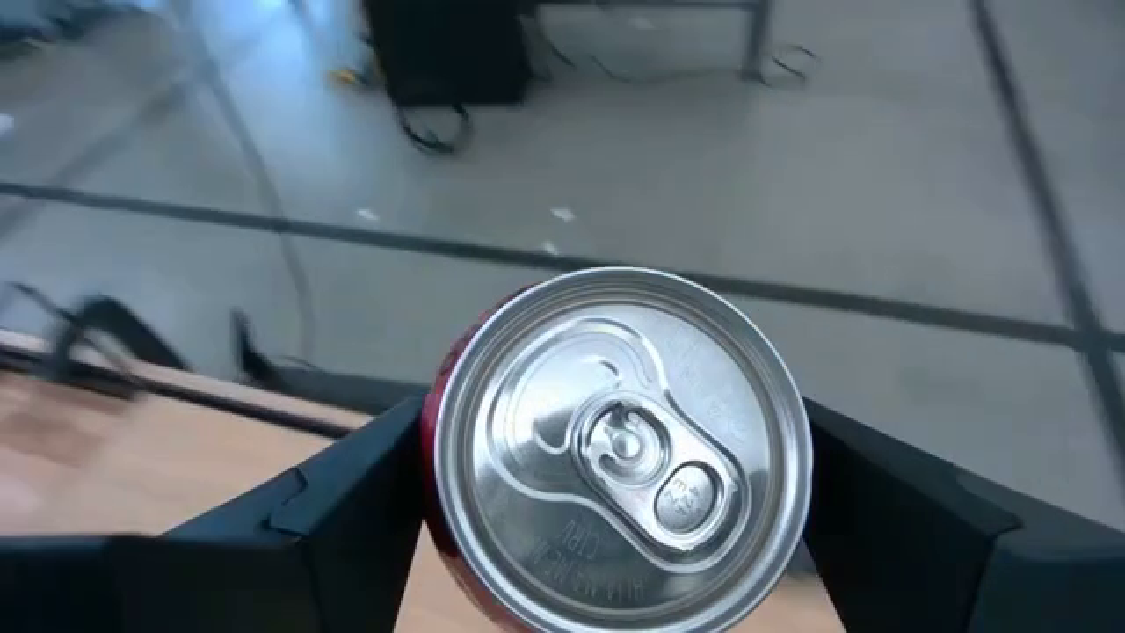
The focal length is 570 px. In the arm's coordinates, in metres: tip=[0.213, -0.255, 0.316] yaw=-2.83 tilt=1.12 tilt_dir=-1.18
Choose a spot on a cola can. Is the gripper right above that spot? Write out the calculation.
Cola can: at (619, 445)
Spot straight below the gripper: (612, 416)
Gap right in the picture ≈ 0.001 m
Gap up in the picture ≈ -0.017 m
Picture right, in the arm's axes = (cos(yaw), sin(yaw)) = (cos(-2.83), sin(-2.83)) = (-0.952, -0.307)
Picture up, in the arm's axes = (-sin(yaw), cos(yaw)) = (0.307, -0.952)
Move = gap right × picture right + gap up × picture up = 0.001 × (-0.952, -0.307) + (-0.017) × (0.307, -0.952) = (-0.006, 0.016) m
New position = tip + move = (0.213, -0.255) + (-0.006, 0.016) = (0.207, -0.239) m
Length of the move = √((-0.006)² + 0.016²) = 0.017 m
Lined up (within 0.02 m)? 0.017 < 0.02, so yes
